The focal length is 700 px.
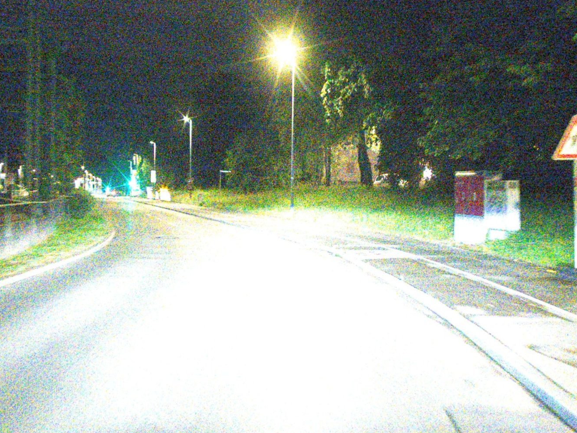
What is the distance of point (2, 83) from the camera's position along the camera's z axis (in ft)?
94.9

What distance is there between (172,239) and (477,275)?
1015 centimetres

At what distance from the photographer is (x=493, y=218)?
1826 centimetres

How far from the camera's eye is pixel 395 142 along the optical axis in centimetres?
3582

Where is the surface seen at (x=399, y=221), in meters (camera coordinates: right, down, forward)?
(3.88, 0.17, 24.56)

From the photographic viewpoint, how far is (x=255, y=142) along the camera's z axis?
66828 millimetres

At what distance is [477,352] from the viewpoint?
6.89 m

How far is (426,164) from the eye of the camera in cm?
3742

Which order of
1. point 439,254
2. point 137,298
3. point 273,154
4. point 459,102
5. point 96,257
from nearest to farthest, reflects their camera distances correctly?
point 137,298 < point 96,257 < point 439,254 < point 459,102 < point 273,154

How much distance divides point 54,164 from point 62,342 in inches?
716

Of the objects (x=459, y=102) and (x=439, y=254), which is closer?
(x=439, y=254)

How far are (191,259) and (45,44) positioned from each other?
40.0 ft

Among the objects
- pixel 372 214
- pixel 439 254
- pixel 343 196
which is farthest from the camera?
pixel 343 196

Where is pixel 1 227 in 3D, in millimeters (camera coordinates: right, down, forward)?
(-5304, 201, 13066)

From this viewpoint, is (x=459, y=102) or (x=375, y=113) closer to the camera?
(x=459, y=102)

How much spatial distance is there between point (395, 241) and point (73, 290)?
11.2 m

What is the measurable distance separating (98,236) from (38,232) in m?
2.38

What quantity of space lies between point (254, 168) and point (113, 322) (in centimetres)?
5935

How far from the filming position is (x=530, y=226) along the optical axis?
1725cm

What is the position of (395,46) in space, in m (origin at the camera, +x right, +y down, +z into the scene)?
(4.23, -6.42, 27.71)

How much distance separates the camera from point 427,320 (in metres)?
8.57

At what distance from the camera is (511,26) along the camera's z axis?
16.9 metres

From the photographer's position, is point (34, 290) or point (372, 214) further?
point (372, 214)
